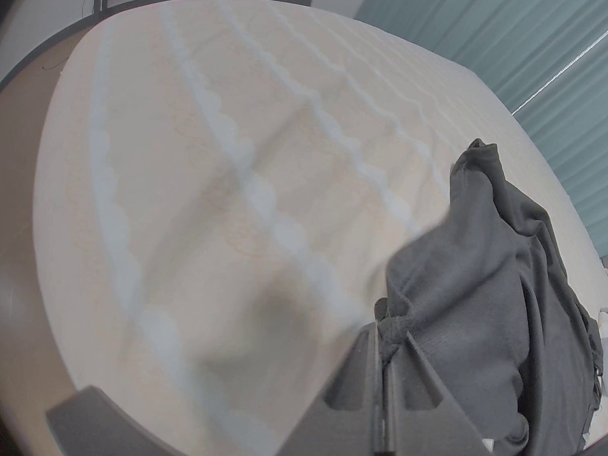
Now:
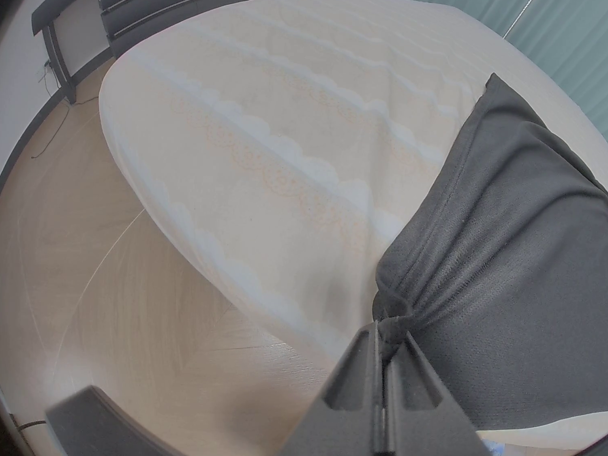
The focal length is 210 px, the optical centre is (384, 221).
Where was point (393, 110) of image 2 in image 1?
[270, 156]
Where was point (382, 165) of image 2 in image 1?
[189, 240]
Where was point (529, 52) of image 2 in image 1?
[533, 132]
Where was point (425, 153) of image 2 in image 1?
[276, 233]
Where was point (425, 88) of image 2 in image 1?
[354, 135]
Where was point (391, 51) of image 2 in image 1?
[342, 82]
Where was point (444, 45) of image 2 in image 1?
[427, 95]
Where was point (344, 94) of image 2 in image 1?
[218, 122]
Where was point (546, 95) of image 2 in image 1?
[535, 177]
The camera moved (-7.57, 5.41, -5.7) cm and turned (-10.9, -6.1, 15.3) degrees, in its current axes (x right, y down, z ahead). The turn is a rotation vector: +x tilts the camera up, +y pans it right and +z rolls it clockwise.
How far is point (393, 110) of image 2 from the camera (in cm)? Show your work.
Same point in image 1: (270, 156)
Lens distortion: too large to triangulate
Estimated depth ≈ 17.1 cm
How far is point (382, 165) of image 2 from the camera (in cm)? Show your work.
Same point in image 1: (189, 240)
Lens distortion: too large to triangulate
Estimated depth ≈ 14.3 cm
